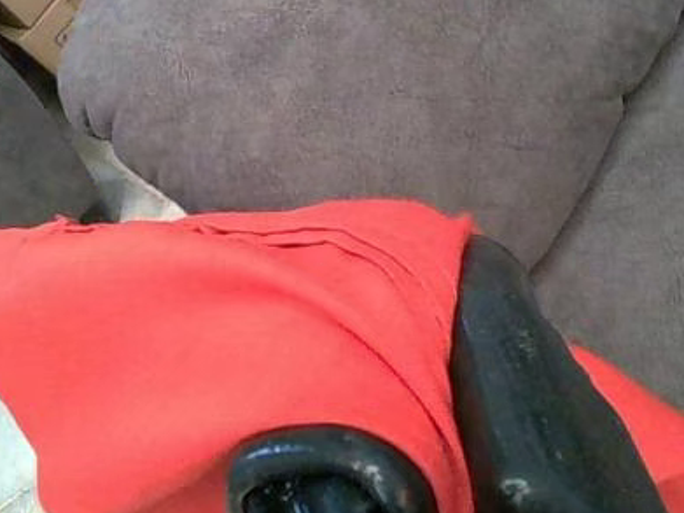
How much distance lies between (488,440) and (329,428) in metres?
0.013

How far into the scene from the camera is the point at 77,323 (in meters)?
0.101

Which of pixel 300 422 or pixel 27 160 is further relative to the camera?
pixel 27 160

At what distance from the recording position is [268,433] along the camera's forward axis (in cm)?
6.2

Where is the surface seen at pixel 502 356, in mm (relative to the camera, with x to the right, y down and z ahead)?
(14, 9, 63)

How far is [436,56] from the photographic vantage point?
289 millimetres

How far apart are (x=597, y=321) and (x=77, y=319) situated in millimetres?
294

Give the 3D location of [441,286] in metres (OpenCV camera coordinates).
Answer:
(0.010, 0.003, 0.070)

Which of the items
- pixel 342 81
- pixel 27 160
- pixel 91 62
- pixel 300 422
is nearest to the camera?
pixel 300 422

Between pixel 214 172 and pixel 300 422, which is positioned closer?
pixel 300 422

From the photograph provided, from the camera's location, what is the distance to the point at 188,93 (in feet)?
0.993

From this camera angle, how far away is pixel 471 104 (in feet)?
0.961

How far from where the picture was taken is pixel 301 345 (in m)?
0.067

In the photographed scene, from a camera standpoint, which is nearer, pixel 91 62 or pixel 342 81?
pixel 342 81

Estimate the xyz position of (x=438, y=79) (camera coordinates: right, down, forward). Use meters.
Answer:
(0.039, -0.073, 0.289)

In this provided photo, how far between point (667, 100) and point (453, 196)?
13.6 centimetres

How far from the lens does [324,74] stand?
0.942ft

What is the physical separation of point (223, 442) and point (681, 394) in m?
0.309

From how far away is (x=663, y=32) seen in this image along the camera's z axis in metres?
0.339

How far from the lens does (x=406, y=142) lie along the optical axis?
28.8 cm

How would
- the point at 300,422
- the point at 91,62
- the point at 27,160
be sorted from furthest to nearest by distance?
the point at 27,160 > the point at 91,62 > the point at 300,422

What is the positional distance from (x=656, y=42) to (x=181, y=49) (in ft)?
0.742
